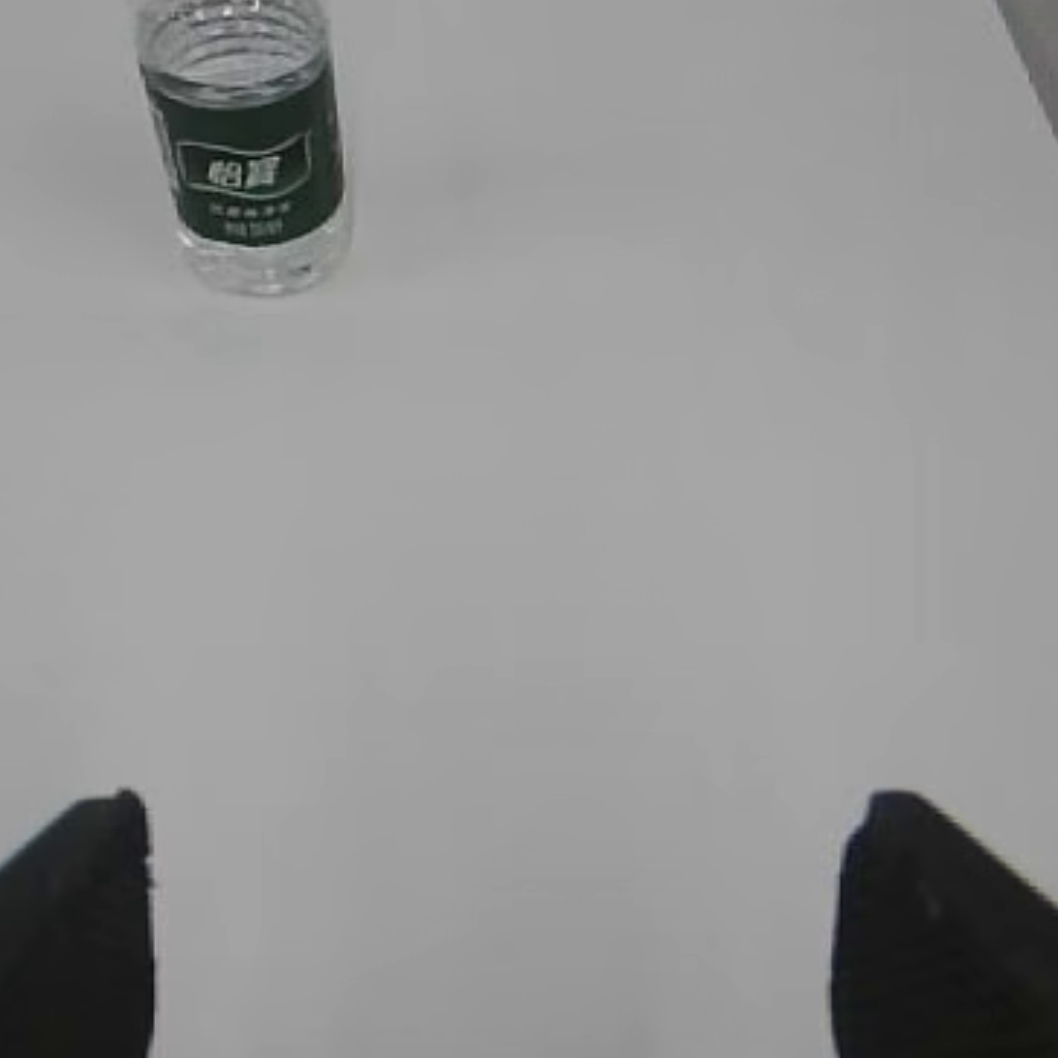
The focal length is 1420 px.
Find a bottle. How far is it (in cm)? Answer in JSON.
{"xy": [242, 97], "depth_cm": 42.4}
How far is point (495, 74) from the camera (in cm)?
58.2
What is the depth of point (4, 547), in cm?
42.4
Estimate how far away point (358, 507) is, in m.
0.439
